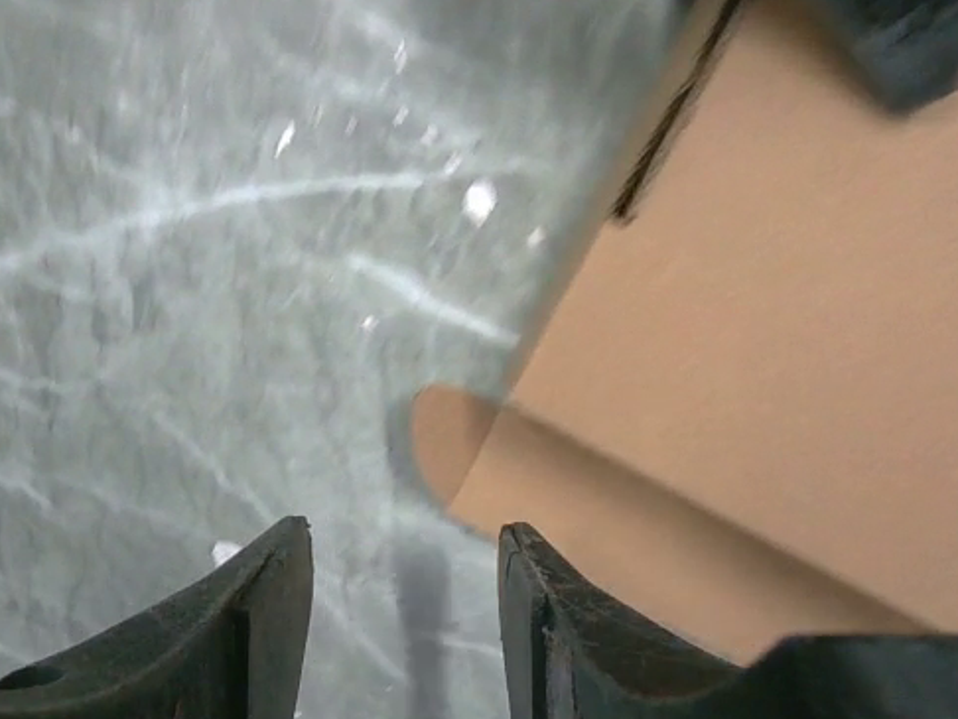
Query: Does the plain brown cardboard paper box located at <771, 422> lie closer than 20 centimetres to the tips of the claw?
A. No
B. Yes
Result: B
